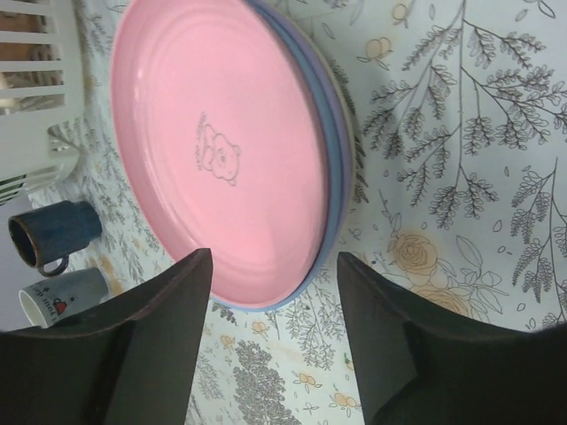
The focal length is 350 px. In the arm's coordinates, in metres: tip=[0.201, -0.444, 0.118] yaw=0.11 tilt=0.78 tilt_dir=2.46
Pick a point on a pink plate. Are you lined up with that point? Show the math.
Pink plate: pixel (221, 143)
Spot straight below the gripper: (311, 232)
Error right in the picture ≈ -0.084 m
Error up in the picture ≈ 0.033 m
Picture right, in the arm's axes = (cos(yaw), sin(yaw)) = (cos(0.11), sin(0.11)) = (0.994, 0.110)
Picture up, in the arm's axes = (-sin(yaw), cos(yaw)) = (-0.110, 0.994)
Move = error right * picture right + error up * picture up = -0.084 * (0.994, 0.110) + 0.033 * (-0.110, 0.994) = (-0.087, 0.024) m
Goal = tip + move = (0.201, -0.444) + (-0.087, 0.024) = (0.114, -0.420) m
Length of the move = sqrt((-0.087)^2 + 0.024^2) = 0.090 m
Lined up (within 0.02 m)? 0.090 >= 0.02, so no
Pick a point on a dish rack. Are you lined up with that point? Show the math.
Dish rack: pixel (42, 88)
Spot straight below the gripper: (311, 232)
Error right in the picture ≈ -0.281 m
Error up in the picture ≈ 0.068 m
Picture right, in the arm's axes = (cos(yaw), sin(yaw)) = (cos(0.11), sin(0.11)) = (0.994, 0.110)
Picture up, in the arm's axes = (-sin(yaw), cos(yaw)) = (-0.110, 0.994)
Move = error right * picture right + error up * picture up = -0.281 * (0.994, 0.110) + 0.068 * (-0.110, 0.994) = (-0.287, 0.037) m
Goal = tip + move = (0.201, -0.444) + (-0.287, 0.037) = (-0.086, -0.407) m
Length of the move = sqrt((-0.287)^2 + 0.037^2) = 0.289 m
Lined up (within 0.02 m)? 0.289 >= 0.02, so no
